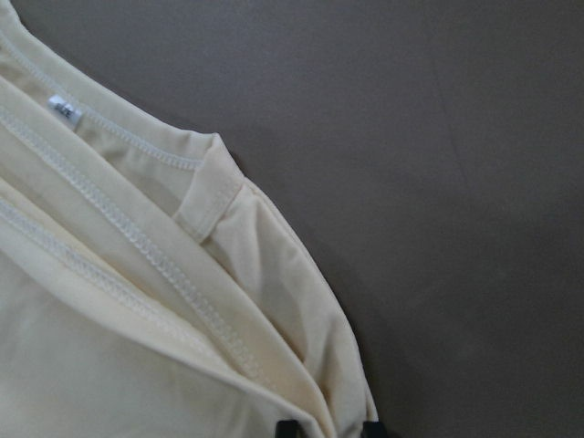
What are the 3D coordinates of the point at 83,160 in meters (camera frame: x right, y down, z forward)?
(-0.094, -0.026, 0.190)

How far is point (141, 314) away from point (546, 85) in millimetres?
175

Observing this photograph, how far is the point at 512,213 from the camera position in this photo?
14.9 cm

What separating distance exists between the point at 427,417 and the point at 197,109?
0.15 meters

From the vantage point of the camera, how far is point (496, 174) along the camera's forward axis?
0.15 meters

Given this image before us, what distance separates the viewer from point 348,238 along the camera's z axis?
0.16 m

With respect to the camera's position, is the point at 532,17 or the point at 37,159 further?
the point at 37,159

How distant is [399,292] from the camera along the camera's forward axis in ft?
0.52

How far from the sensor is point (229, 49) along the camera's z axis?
7.10 inches

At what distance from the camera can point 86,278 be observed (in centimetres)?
17.7

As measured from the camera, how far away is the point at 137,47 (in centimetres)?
19.2

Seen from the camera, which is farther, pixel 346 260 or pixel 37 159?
pixel 37 159

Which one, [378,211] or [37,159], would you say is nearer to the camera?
[378,211]

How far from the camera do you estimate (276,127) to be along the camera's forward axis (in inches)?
6.80

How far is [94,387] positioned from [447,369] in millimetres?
143

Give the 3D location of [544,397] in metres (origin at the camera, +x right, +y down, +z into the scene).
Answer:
(0.086, 0.061, 0.143)

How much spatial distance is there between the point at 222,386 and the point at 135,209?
8.2cm

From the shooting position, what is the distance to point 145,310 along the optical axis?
0.17 m

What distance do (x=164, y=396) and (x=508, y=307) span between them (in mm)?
135

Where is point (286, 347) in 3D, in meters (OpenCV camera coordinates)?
(-0.003, 0.049, 0.158)

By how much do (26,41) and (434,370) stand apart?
238 millimetres
